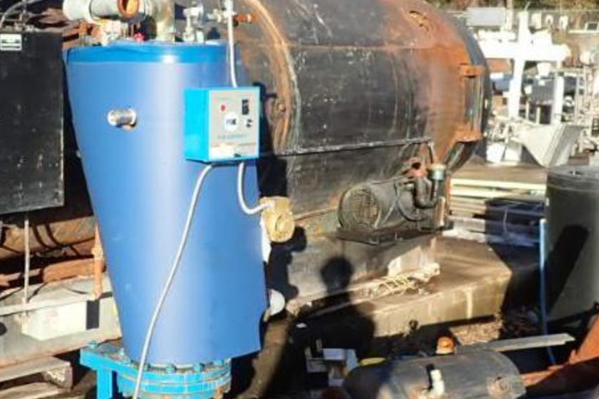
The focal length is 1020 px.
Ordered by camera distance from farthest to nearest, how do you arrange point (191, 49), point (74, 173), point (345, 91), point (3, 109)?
point (345, 91)
point (74, 173)
point (3, 109)
point (191, 49)

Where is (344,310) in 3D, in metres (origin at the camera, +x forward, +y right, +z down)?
(6.51, 0.28, 0.70)

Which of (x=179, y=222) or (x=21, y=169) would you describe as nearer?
(x=179, y=222)

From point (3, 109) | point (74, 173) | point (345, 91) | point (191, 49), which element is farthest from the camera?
point (345, 91)

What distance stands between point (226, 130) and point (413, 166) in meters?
3.40

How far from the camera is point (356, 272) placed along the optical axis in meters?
6.88

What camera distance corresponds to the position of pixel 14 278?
5199mm

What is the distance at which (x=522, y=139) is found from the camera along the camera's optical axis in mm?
14449

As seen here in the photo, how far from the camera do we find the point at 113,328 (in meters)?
5.21

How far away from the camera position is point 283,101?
5.56 meters

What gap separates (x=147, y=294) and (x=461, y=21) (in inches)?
181

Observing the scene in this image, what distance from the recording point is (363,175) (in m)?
6.42

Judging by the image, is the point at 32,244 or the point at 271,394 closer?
the point at 32,244

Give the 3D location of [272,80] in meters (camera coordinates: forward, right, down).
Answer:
(5.50, -0.15, -0.64)

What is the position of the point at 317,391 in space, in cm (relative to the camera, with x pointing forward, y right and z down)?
(575, 9, 108)

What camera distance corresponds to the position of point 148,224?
356 cm

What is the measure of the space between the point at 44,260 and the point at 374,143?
84.6 inches

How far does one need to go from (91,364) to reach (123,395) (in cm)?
20

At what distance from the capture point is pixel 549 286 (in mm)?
6779

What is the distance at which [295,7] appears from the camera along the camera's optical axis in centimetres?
597

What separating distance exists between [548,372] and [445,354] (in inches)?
28.7

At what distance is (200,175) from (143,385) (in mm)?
804

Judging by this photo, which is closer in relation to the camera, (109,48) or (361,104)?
(109,48)
